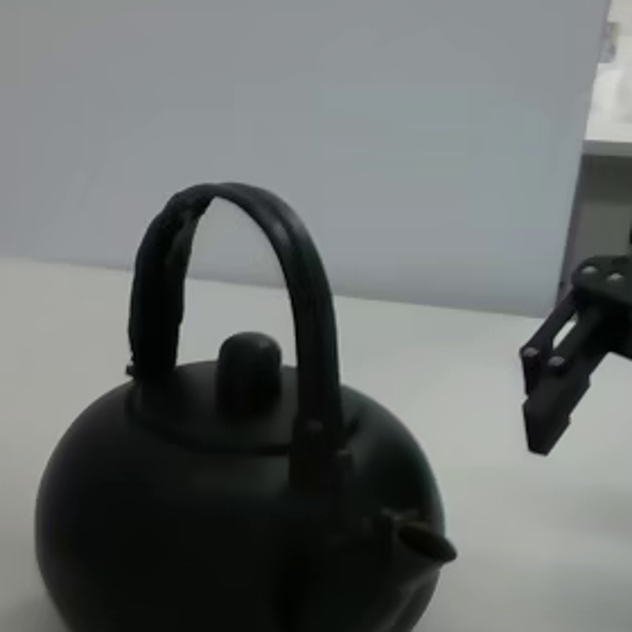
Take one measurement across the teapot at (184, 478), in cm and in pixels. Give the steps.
Actual span: about 11.5 cm
Edges: (38, 555), (355, 390)
Span in pixels = sqrt((355 - 38)^2 + (555 - 390)^2) = 357 px
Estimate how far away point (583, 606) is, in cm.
50.4
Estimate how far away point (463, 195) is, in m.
0.825
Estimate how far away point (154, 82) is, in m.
0.837
